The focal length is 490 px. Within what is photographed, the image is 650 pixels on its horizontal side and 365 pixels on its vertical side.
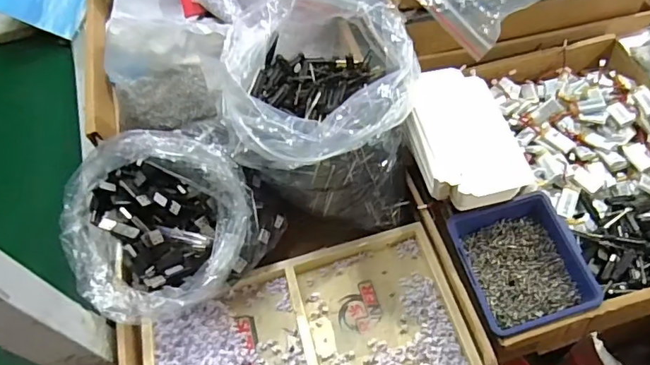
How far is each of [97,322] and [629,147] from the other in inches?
25.02

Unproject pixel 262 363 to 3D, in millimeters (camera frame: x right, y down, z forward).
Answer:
(-64, 191, 519)

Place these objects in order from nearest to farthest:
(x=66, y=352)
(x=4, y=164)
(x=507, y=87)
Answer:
(x=66, y=352) → (x=507, y=87) → (x=4, y=164)

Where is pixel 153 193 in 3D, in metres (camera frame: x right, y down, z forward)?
(-0.193, 0.014, 0.593)

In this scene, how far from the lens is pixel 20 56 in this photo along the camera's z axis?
2.973 feet

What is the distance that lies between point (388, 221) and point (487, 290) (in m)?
0.14

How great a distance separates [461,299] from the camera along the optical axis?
1.622 ft

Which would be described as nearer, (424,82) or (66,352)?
(66,352)

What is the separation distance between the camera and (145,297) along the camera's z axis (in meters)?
0.50

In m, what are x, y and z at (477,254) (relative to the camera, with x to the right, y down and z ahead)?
(0.170, 0.080, 0.526)

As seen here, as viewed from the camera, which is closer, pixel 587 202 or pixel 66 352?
pixel 66 352

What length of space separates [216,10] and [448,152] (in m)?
0.47

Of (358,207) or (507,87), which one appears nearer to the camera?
(358,207)

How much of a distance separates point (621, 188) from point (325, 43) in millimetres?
476

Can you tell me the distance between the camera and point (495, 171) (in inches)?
19.12

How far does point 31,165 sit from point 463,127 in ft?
2.02

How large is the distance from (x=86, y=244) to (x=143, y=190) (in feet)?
0.29

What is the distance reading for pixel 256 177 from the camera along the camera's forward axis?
1.867ft

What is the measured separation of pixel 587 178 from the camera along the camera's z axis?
1.846 ft

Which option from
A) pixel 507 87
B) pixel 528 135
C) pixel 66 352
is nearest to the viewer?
pixel 66 352

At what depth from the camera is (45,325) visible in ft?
1.36

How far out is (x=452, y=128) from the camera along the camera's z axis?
1.711 ft

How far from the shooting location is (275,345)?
1.733 feet
